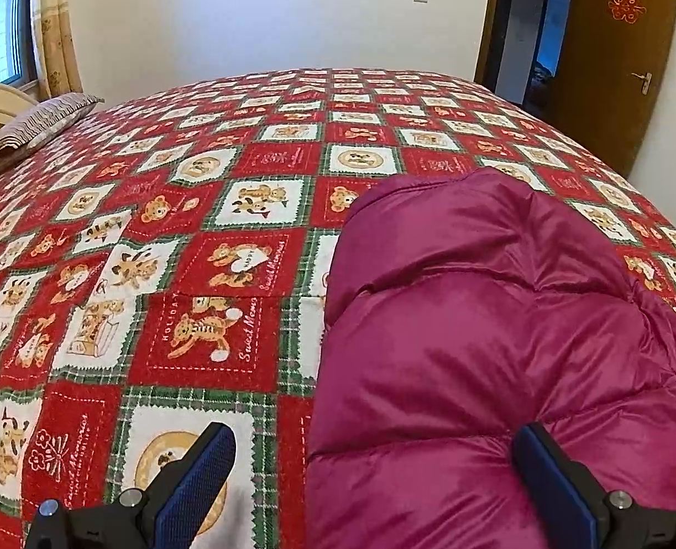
In the depth comparison of the point at x=502, y=52 and the point at x=124, y=326, the closer one is the point at x=124, y=326.
The z-distance from the camera to the point at x=383, y=155 is 39.6 cm.
The point at x=497, y=71 lies at roughly 315.3 cm from the camera.
The point at x=150, y=366 and the point at x=383, y=155 sit about 33.8 cm from each other.
